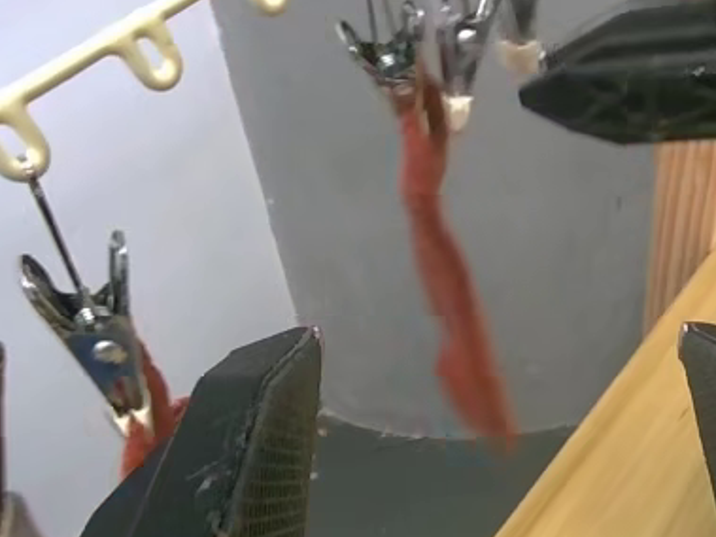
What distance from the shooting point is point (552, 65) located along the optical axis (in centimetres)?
17.5

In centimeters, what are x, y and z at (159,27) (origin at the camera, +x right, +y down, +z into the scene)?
(-4.3, -5.3, 17.0)

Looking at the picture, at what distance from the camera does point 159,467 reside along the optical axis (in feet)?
0.230

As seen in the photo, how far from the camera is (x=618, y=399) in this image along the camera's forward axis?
0.361 meters

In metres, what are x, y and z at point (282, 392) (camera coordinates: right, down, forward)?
(-0.008, 0.013, 0.081)

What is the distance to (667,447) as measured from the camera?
1.098 feet

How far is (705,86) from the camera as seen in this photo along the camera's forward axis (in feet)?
0.513

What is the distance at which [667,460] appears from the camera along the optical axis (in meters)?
0.329

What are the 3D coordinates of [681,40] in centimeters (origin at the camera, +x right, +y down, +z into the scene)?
(7.1, -5.1, 15.8)

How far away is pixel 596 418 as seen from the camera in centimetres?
35.5

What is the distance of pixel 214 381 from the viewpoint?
0.268ft

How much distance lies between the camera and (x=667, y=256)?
506mm
